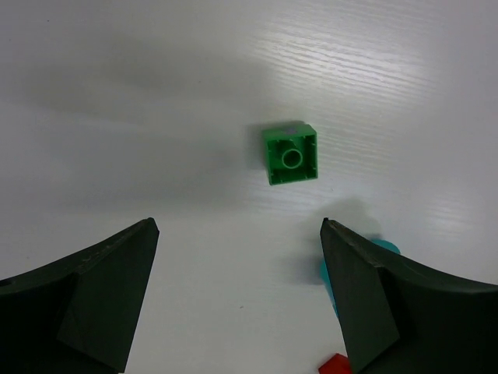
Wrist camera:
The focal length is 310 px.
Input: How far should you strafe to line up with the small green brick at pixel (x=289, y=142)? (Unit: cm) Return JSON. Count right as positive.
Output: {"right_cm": 3.1}
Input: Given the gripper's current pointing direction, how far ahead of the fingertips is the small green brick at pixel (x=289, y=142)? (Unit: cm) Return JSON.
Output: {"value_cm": 6.3}
